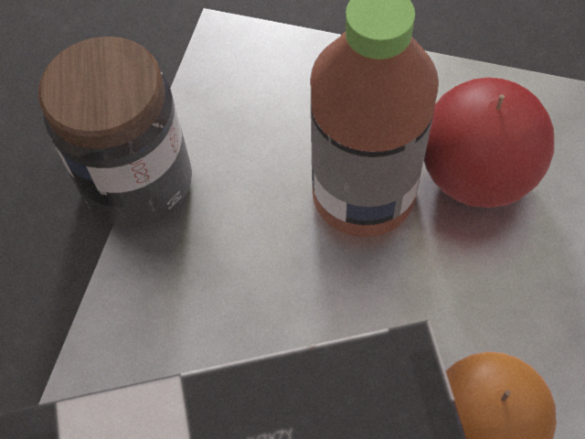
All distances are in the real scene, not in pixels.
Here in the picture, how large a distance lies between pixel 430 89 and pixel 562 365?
0.560ft

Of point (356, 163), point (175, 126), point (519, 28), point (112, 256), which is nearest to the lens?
point (356, 163)

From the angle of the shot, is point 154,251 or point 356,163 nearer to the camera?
point 356,163

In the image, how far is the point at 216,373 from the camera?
219mm

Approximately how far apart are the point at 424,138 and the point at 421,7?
0.603ft

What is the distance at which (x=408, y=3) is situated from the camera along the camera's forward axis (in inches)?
14.17

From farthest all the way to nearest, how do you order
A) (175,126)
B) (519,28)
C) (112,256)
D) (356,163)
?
(519,28)
(112,256)
(175,126)
(356,163)

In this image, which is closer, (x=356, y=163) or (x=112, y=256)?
(x=356, y=163)

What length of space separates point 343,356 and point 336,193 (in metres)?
0.232

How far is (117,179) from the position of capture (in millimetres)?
435

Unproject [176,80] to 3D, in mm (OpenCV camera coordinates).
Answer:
(-76, -92, 540)

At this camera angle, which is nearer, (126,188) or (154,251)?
(126,188)

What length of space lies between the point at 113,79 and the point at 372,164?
138 mm

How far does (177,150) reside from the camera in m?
0.456

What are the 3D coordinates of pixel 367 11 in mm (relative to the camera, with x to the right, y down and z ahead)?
(33, -91, 358)

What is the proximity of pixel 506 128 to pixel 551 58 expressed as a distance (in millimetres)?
133

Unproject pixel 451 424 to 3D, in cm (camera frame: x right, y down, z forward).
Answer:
(4.1, 5.3, 21.1)

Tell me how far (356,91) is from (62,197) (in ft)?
0.711

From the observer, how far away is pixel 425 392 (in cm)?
21.5

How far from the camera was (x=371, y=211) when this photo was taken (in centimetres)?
45.4

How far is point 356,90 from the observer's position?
376 millimetres

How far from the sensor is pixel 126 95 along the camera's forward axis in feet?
1.350

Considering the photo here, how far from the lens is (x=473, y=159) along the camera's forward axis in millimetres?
438
